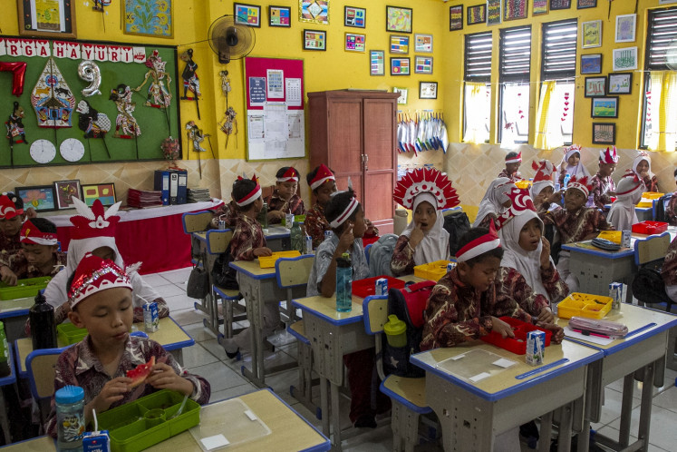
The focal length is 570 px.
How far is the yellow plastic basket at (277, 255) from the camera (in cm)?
413.7
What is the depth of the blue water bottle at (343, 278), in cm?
315.0
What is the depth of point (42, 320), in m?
2.607
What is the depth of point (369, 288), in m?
3.557
